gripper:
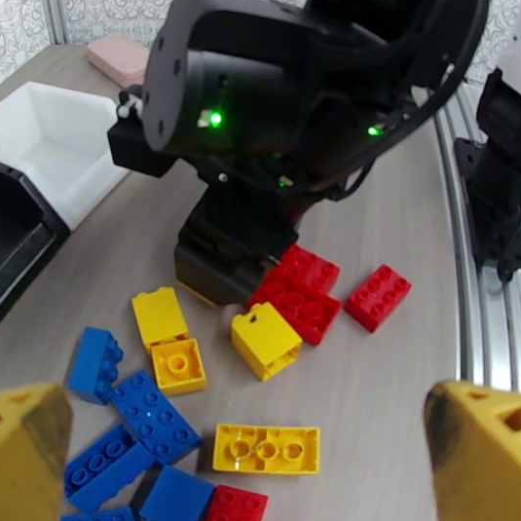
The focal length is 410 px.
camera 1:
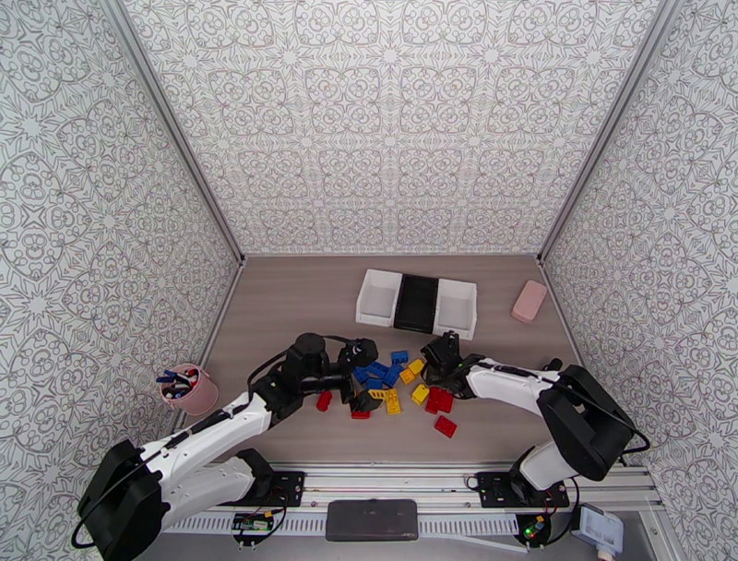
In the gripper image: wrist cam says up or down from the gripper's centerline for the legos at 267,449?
Down

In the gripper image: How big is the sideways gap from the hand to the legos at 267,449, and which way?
Right by 1.5 cm

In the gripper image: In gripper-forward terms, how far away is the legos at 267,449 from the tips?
Approx. 7.2 cm

